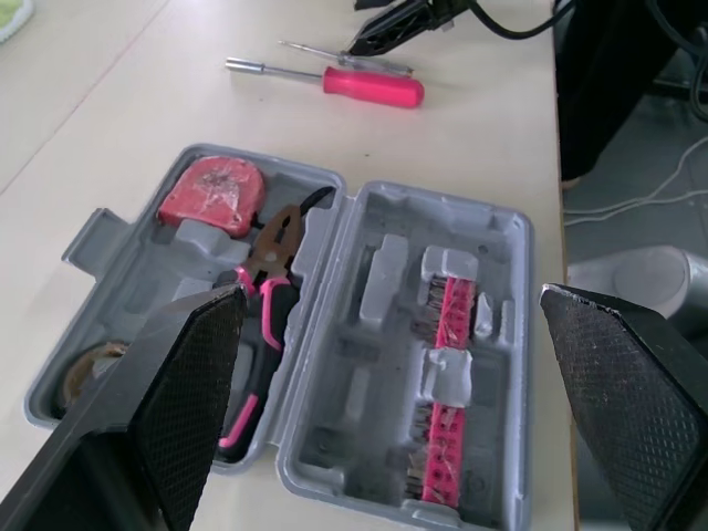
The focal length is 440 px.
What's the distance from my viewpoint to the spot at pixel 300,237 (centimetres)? The depth is 28.3 cm.
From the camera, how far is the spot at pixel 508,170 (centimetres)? Estimated at 34.8 cm.
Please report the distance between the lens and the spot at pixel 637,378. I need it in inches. The spot at pixel 637,378 sits about 2.7 in away.
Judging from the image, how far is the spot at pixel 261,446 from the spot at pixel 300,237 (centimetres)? Somewhere around 12.9 cm.
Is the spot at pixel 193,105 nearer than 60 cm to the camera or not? yes
